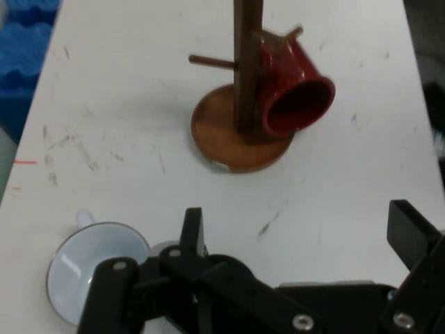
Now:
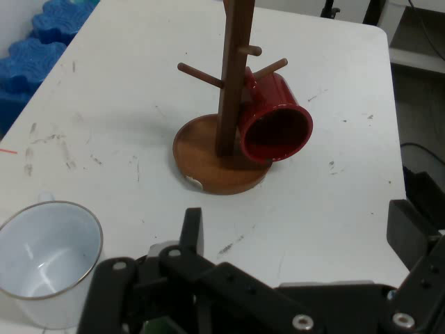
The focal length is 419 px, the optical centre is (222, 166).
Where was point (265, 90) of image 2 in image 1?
[281, 64]
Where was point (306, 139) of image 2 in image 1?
[329, 104]
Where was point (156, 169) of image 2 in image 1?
[179, 156]
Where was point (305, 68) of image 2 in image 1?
[310, 9]
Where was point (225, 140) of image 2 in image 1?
[245, 117]
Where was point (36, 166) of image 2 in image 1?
[59, 174]
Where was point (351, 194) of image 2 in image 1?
[379, 148]
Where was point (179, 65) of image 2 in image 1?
[190, 57]
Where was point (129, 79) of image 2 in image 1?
[128, 57]
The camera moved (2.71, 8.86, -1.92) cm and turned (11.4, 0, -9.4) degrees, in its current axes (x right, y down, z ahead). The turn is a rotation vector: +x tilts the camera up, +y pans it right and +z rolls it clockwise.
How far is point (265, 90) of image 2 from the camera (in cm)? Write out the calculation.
In image 1: (281, 64)
Lens distortion: small
With the camera's turn undone = (281, 64) rotated by (-11.4, 0, 9.4) degrees = (288, 160)
Parallax in y = 160 - 90 = 70 px
Pixels from centre = 160 - 166 = -6 px
Depth = (focal length * move down - pixels from centre * move ahead) / parallax = (419 * 8.86 - (-6) * (-1.92)) / 70 = (3712.34 - 11.52) / 70 = 3700.82 / 70 = 52.9 cm
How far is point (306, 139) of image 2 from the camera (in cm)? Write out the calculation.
In image 1: (329, 104)
Lens distortion: small
With the camera's turn undone = (329, 104) rotated by (-11.4, 0, 9.4) degrees = (330, 206)
Parallax in y = 206 - 139 = 67 px
Pixels from centre = 206 - 166 = 40 px
Depth = (focal length * move down - pixels from centre * move ahead) / parallax = (419 * 8.86 - 40 * (-1.92)) / 67 = (3712.34 - (-76.8)) / 67 = 3789.14 / 67 = 56.6 cm
